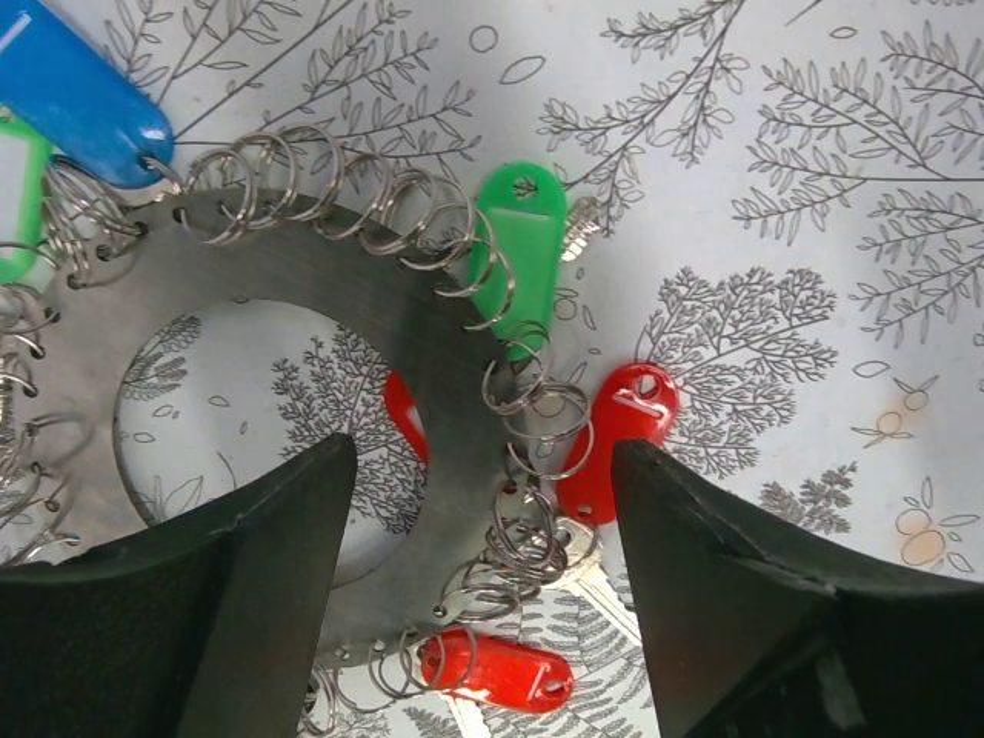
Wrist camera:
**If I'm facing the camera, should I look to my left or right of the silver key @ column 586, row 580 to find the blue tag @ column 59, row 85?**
Right.

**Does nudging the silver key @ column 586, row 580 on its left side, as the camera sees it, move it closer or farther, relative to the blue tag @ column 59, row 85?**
Farther.

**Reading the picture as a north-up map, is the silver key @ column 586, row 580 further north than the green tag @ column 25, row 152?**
No.

